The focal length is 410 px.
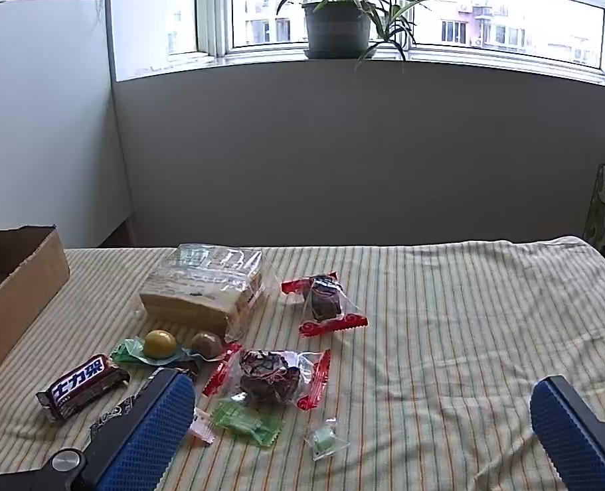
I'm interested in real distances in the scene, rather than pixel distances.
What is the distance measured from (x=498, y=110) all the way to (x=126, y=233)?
35.23 inches

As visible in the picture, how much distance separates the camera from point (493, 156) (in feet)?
2.561

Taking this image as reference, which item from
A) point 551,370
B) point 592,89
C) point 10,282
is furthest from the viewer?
point 592,89

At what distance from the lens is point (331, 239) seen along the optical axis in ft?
3.001

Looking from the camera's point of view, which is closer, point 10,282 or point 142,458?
point 142,458

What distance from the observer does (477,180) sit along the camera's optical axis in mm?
809

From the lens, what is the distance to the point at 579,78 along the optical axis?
2.199ft

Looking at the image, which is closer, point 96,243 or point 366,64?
point 366,64

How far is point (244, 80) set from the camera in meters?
0.773

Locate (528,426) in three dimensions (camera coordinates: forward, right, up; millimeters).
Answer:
(218, 145, -119)

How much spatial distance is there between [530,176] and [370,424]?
75.6cm

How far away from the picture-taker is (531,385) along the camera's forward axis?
0.254 metres

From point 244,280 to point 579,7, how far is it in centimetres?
171.5

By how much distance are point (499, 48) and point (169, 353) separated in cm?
157.0

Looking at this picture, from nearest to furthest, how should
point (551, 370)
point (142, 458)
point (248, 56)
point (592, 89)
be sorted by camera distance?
point (142, 458)
point (551, 370)
point (592, 89)
point (248, 56)

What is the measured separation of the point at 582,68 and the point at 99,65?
167.1cm

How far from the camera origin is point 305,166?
2.766ft

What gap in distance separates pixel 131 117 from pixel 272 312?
682 mm

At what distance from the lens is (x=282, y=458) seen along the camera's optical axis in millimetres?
229

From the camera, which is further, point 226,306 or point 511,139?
point 511,139

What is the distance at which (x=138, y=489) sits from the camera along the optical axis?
72 mm

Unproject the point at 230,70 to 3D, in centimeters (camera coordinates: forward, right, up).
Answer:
(76.7, -15.3, 35.1)

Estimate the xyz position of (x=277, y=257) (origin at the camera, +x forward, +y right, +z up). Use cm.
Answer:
(44.6, -2.7, -1.2)
